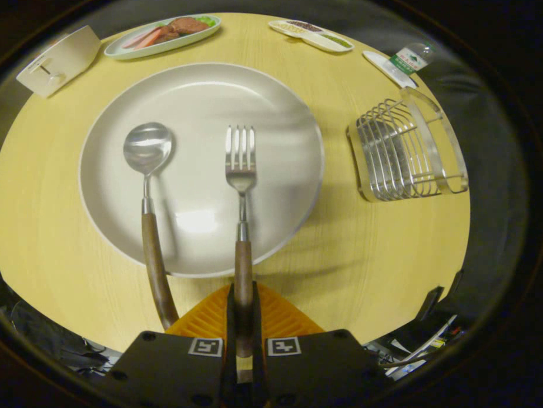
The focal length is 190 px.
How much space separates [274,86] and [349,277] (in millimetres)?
235

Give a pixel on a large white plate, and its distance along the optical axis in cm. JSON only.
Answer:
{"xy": [278, 109], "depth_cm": 17.1}

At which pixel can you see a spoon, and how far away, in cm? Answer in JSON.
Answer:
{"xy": [148, 168], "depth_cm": 13.7}

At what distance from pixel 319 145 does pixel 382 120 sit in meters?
0.071

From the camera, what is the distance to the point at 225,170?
155mm

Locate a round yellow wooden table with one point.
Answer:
[43,227]

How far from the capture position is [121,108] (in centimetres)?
12.6

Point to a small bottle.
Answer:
(405,62)

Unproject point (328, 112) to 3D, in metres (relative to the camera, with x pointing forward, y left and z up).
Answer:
(0.202, -0.072, 0.126)

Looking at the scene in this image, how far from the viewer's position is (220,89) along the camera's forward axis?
16.5cm

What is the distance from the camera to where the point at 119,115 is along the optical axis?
12.8 centimetres

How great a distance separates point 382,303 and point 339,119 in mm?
269

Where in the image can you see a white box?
(58, 59)

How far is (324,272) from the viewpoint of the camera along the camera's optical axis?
174 millimetres

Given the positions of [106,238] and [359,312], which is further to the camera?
[359,312]

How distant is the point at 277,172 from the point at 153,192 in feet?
0.367

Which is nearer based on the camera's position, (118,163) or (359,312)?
(118,163)

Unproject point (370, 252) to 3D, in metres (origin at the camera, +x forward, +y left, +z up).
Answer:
(0.188, -0.112, -0.060)

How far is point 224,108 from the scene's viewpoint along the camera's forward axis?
167 millimetres

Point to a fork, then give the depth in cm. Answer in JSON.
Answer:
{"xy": [241, 168], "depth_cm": 15.7}

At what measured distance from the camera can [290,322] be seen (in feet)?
0.275

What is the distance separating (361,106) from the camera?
0.218 m

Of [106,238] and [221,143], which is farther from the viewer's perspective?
[221,143]
